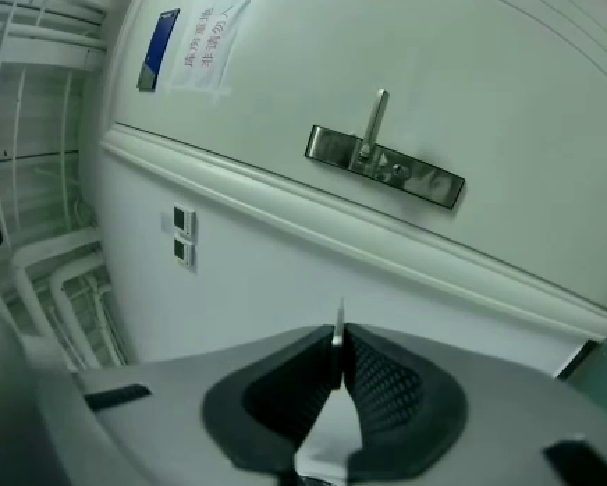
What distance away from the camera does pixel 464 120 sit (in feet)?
0.94

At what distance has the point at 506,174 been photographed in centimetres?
28.7

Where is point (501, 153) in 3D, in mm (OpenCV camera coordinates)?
(383, -171, 277)

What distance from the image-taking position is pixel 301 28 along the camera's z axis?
330mm

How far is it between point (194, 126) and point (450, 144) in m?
0.63

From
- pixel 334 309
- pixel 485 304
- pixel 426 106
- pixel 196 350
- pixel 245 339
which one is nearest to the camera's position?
pixel 426 106

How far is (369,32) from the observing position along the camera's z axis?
0.949ft

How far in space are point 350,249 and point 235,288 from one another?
0.39 metres

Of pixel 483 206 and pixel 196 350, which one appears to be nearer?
pixel 483 206

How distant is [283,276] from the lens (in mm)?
561

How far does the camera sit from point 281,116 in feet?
1.37

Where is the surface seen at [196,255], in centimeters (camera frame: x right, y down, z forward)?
(-34.3, 4.4, 66.2)

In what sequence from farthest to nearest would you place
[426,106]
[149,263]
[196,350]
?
[196,350] → [149,263] → [426,106]

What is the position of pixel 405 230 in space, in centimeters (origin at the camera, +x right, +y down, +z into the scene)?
(21.4, -2.4, 40.7)

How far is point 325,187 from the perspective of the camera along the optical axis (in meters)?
0.44

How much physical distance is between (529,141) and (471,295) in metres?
0.36

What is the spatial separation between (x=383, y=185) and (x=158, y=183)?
69.2 cm

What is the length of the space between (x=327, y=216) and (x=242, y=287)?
13.90 inches

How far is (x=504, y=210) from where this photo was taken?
0.31m

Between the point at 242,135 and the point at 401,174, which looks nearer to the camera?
the point at 401,174

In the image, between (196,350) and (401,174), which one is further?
(196,350)

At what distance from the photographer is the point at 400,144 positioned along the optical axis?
351mm

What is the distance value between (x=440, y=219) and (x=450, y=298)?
199 millimetres
